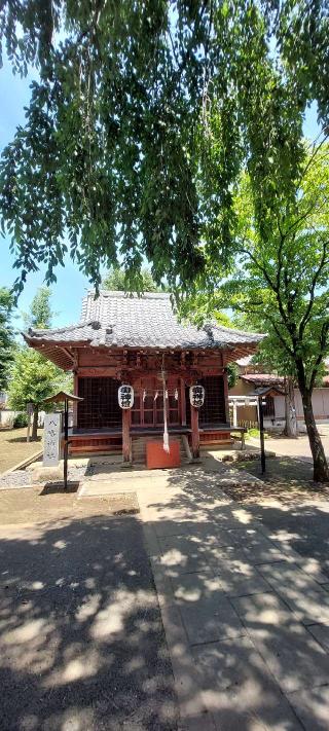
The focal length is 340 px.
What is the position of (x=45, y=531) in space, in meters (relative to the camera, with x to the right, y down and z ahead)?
(-2.06, 2.87, 5.82)

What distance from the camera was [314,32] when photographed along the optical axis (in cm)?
393

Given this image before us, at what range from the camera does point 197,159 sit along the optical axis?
16.8 ft

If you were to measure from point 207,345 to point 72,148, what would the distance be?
8.00m

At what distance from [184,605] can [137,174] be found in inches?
210

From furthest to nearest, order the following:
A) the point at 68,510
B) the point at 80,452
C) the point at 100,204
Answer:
1. the point at 80,452
2. the point at 68,510
3. the point at 100,204

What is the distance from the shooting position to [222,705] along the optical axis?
2393 millimetres

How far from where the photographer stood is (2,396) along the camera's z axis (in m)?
44.5

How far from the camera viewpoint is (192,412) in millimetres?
12086

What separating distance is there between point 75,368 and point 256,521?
9.09 meters

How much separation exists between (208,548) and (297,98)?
6396 mm

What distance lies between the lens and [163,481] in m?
9.27

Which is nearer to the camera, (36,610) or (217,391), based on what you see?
(36,610)

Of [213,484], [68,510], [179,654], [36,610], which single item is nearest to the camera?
[179,654]

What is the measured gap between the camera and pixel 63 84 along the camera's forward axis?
359 centimetres

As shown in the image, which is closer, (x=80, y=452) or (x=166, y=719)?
(x=166, y=719)

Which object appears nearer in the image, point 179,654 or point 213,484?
point 179,654

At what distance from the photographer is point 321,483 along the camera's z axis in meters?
8.46

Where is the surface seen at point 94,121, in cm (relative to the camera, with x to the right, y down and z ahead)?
(-83, -287, 396)

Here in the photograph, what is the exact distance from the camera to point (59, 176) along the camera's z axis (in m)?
3.71

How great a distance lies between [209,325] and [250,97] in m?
9.58

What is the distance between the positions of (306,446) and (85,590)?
46.7ft

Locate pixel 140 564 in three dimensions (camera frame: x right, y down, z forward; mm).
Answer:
(-326, 2692, 4535)
